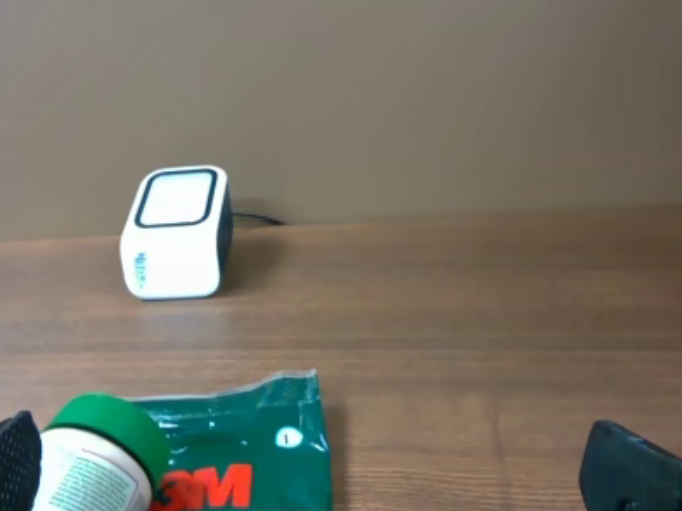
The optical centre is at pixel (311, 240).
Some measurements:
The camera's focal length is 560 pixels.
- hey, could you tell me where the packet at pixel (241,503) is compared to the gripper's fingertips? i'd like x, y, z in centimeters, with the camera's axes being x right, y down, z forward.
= (-3.6, 10.0, 19.3)
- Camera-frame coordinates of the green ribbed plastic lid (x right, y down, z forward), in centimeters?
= (-10.5, 8.7, 28.1)
